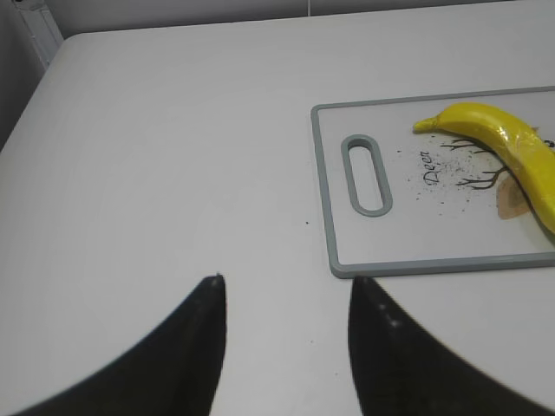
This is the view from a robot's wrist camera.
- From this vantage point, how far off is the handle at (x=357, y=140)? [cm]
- 46.3 centimetres, roughly.
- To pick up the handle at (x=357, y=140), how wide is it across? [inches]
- 1.5 inches or so.
